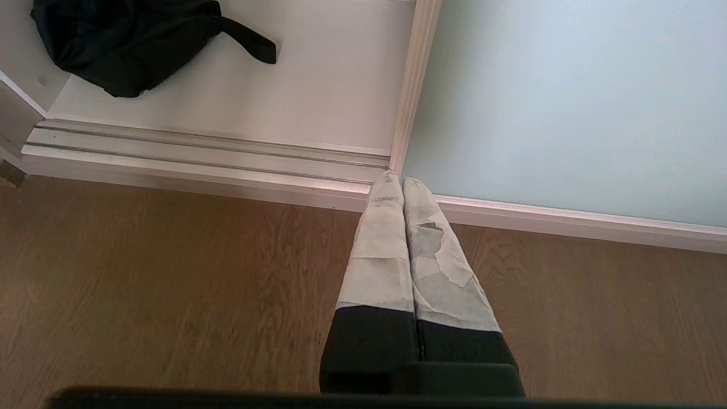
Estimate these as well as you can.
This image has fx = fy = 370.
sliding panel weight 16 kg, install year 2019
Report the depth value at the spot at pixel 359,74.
0.823 m.
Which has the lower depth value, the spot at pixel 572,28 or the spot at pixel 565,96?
The spot at pixel 572,28.
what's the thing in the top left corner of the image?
a black fabric bag
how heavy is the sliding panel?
16 kg
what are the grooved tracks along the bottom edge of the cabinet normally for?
guiding sliding doors
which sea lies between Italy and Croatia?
The Adriatic Sea lies between Italy and Croatia.
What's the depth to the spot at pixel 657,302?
0.756 m.
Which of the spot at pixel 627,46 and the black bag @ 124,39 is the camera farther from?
The black bag @ 124,39.
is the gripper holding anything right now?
no
